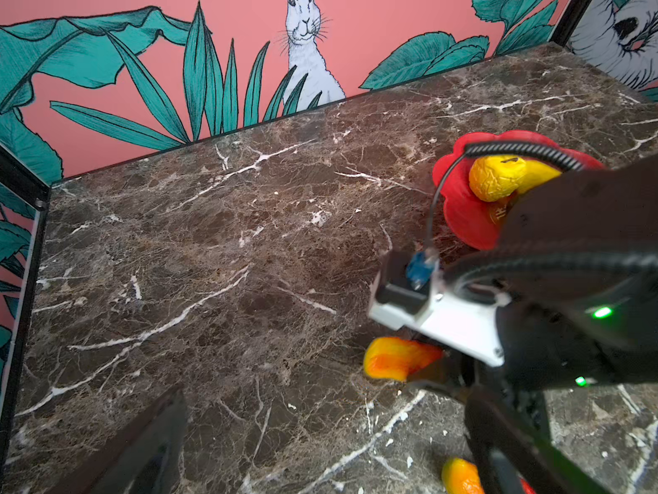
depth reading for the fruit bowl at <457, 205> (cm)	39
the loose orange-red fruit at <459, 480> z distance from camera (cm)	25
the spot at pixel <500, 19> z-depth (cm)	60
camera range to the spot at pixel <627, 95> (cm)	58
the spot at pixel <116, 127> depth from viewpoint (cm)	47
